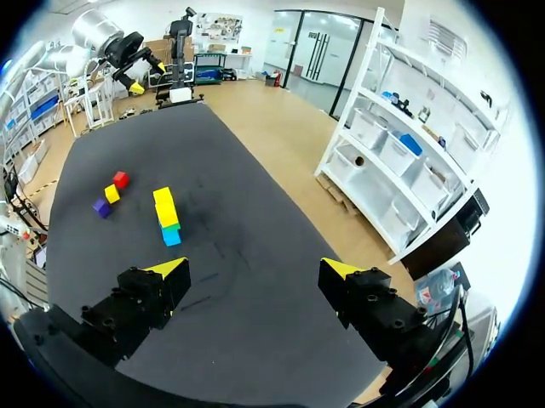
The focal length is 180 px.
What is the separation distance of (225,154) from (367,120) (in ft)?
3.70

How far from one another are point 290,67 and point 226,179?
3.86 metres

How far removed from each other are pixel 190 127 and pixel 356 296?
0.68 meters

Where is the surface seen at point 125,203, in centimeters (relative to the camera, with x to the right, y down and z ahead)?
(-32.5, 1.3, 34.3)

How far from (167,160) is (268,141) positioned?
161.1cm

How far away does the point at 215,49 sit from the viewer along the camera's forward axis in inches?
83.45

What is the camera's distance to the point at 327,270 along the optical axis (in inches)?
3.90

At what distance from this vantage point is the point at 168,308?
71 millimetres

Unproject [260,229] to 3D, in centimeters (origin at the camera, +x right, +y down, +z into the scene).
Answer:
(-0.2, 6.8, 37.8)

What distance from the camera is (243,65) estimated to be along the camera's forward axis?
10.506 ft

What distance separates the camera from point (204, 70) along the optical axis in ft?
8.06

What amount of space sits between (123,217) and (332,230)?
134.9cm

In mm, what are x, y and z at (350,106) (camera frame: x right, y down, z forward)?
(695, -714, 1146)

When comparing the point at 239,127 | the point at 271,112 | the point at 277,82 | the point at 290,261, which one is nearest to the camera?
the point at 290,261

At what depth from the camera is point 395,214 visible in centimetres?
110.7

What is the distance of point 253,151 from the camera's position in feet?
5.80

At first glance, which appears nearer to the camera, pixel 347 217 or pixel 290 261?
pixel 290 261

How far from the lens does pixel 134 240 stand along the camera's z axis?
297 millimetres

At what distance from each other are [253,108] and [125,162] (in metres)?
2.40

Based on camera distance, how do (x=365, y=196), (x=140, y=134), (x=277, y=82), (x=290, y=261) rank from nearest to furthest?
(x=290, y=261) < (x=140, y=134) < (x=365, y=196) < (x=277, y=82)

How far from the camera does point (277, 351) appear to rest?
0.22m

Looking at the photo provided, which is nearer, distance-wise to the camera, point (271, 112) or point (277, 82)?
point (271, 112)

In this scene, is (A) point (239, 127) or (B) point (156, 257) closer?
(B) point (156, 257)
